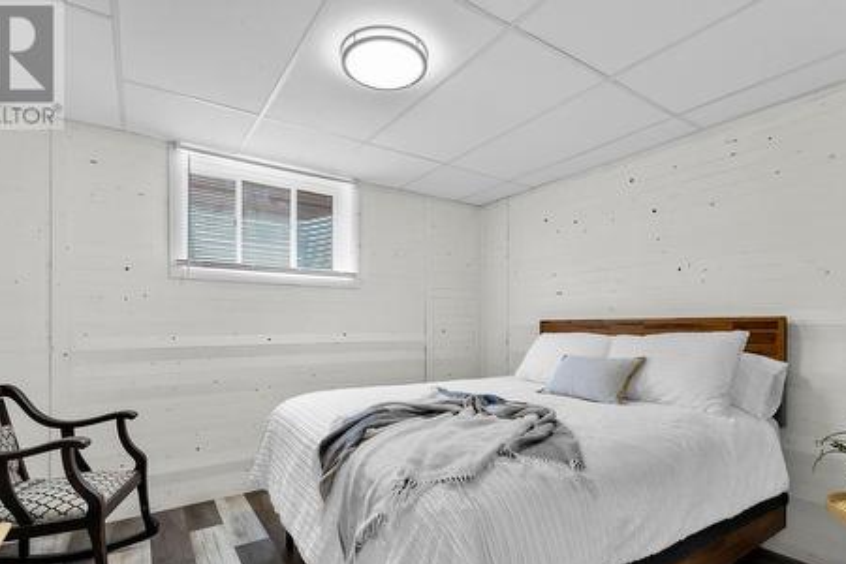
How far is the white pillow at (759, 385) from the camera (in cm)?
222.3
